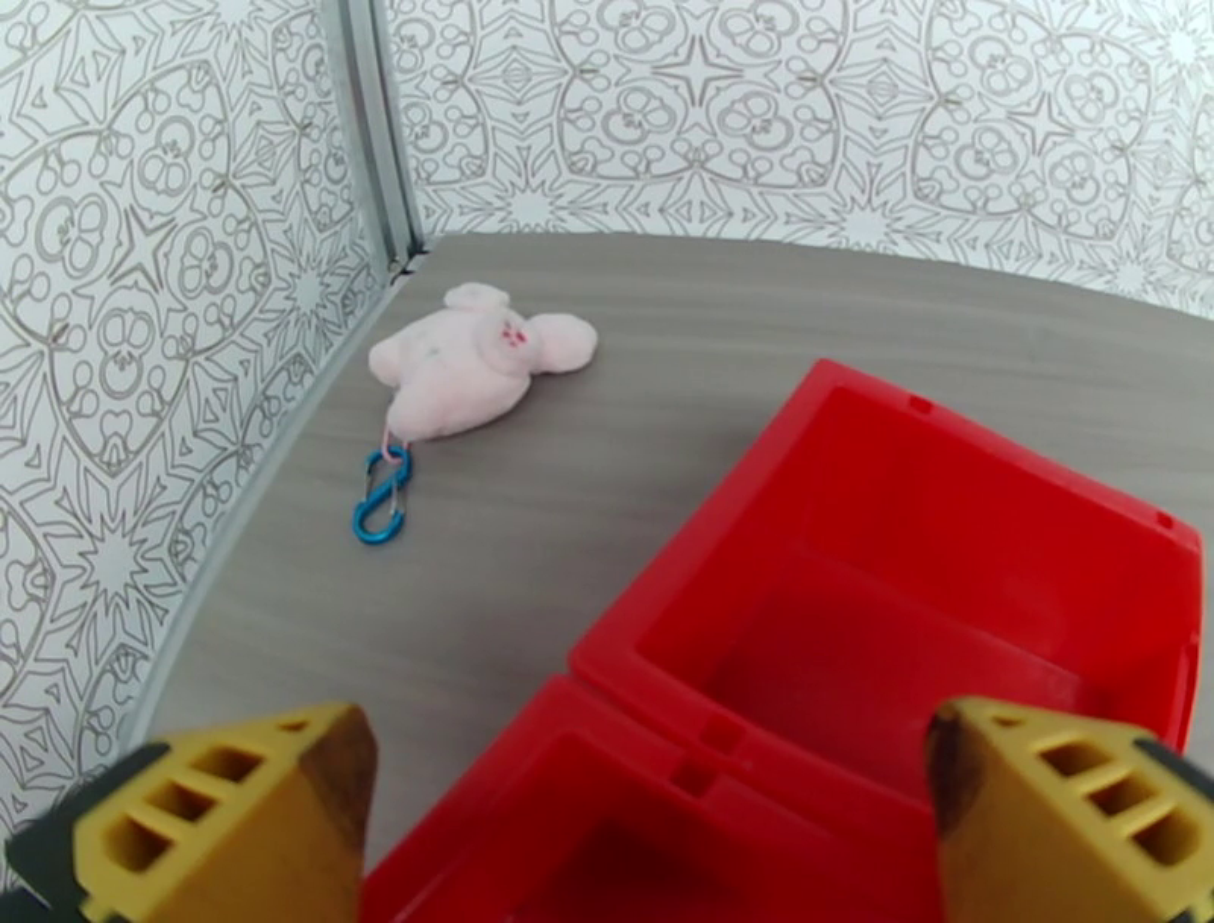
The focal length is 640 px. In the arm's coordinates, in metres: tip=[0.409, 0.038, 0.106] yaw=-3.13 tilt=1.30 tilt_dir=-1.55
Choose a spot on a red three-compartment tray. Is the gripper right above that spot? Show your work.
Red three-compartment tray: at (718, 767)
Going straight down, the gripper lands at: (649, 793)
Error right in the image ≈ 0.013 m
Error up in the image ≈ 0.003 m
Image right, in the arm's axes = (cos(yaw), sin(yaw)) = (cos(-3.13), sin(-3.13)) = (-1.000, -0.012)
Image up, in the arm's axes = (-sin(yaw), cos(yaw)) = (0.012, -1.000)
Move = error right × image right + error up × image up = 0.013 × (-1.000, -0.012) + 0.003 × (0.012, -1.000) = (-0.013, -0.003) m
Goal = tip + move = (0.409, 0.038) + (-0.013, -0.003) = (0.396, 0.035) m
Distance to move = √((-0.013)² + (-0.003)²) = 0.013 m
Lined up (within 0.02 m)? 0.013 < 0.02, so yes
